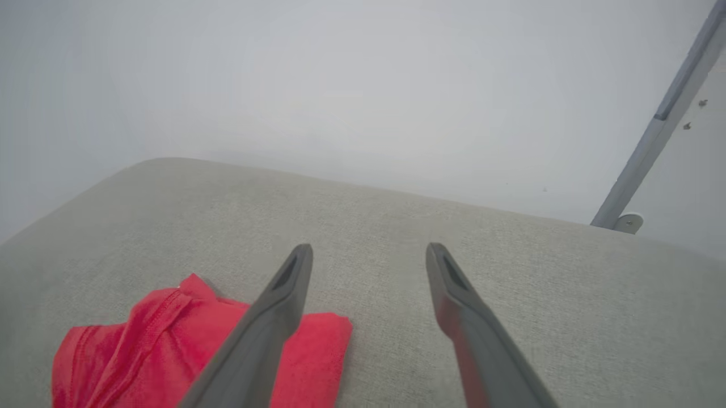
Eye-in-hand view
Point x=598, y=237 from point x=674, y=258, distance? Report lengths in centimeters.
roughly 8 cm

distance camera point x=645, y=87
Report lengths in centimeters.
roughly 37 cm

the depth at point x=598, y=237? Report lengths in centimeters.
roughly 34 cm

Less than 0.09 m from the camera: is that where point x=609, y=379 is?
no

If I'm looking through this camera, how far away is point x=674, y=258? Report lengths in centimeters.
roughly 31 cm

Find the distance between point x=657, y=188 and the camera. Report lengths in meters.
roughly 0.46 m

